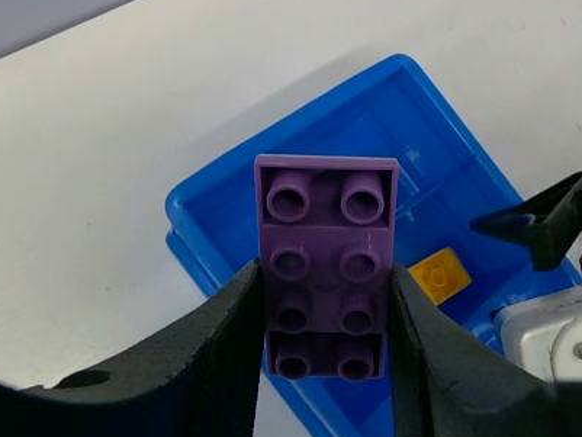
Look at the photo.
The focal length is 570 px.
Operator: If you swept your gaze across the photo from one side edge to the other, which edge, right or left, should you start from to reach the yellow lego @ <440, 273> as early as possible?
Options: right | left
Robot: right
Operator: If the purple lego @ <327, 208> and the yellow lego @ <440, 273> swapped places, on which side of the purple lego @ <327, 208> would the yellow lego @ <440, 273> then be in the image, left or right?
Options: left | right
Robot: left
